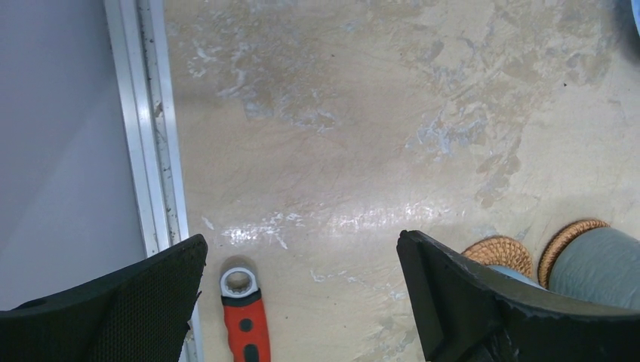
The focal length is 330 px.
> What depth does the camera see the red wrench @ (244,317) at (cm)? Digits only.
28.1
> How far are the red wrench @ (244,317) and the point at (291,181) from each other (cm)? Digits only.
12.6
> If you measured straight from the point at (291,283) to the point at (169,192) with a ruler, what would you get (cm)? Digits only.
13.3
> Which of the point at (581,239) or the point at (169,192) is the shorter distance from the camera?
point at (169,192)
> So how far away from us is the point at (220,310) in this picture (cm)? Digits only.
29.0
